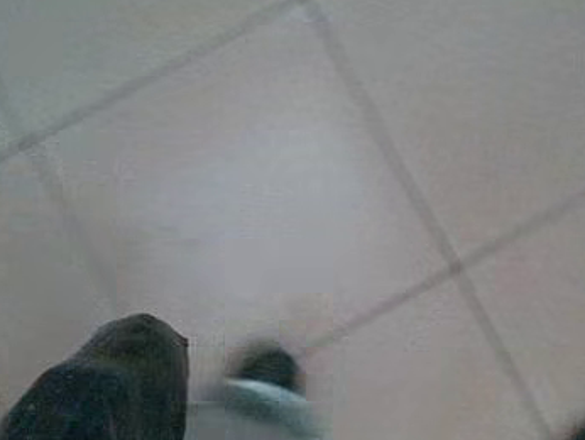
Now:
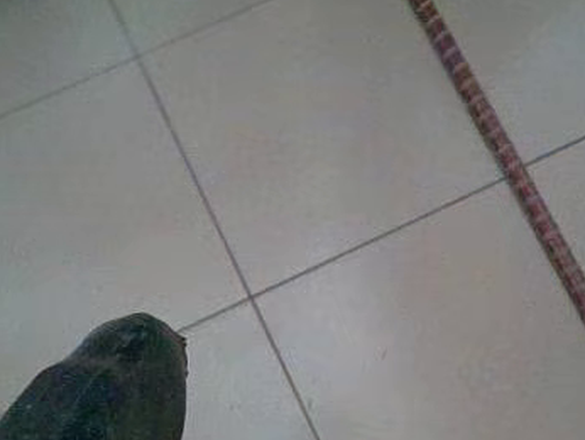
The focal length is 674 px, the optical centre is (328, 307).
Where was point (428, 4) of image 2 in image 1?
out of view
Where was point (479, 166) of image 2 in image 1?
out of view
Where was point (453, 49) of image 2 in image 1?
out of view
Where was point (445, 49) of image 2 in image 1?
out of view
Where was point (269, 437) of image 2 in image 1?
[327, 135]
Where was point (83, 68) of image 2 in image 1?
out of view
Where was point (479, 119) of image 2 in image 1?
out of view
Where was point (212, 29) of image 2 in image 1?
out of view
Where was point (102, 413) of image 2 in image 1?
on the gripper
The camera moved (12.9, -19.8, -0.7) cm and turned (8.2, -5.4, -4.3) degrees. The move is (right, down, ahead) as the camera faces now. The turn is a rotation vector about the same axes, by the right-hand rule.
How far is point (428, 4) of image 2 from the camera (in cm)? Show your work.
Same point in image 1: out of view, so can't triangulate
Depth ~ 73.8 cm
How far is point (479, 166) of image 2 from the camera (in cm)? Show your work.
Same point in image 1: out of view, so can't triangulate
Depth ~ 71.3 cm
